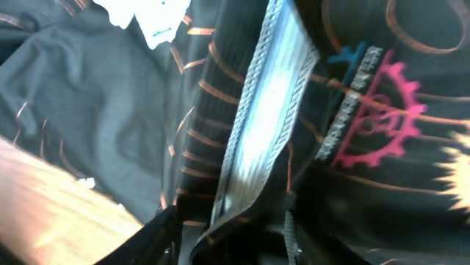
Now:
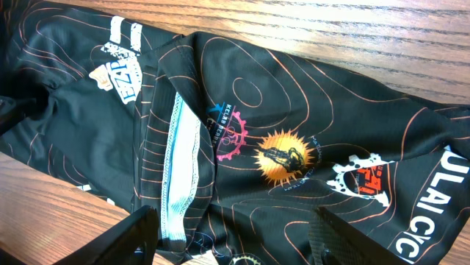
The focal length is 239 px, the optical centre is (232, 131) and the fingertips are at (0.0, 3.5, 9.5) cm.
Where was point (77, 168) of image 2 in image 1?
[75, 154]
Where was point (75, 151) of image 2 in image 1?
[72, 129]
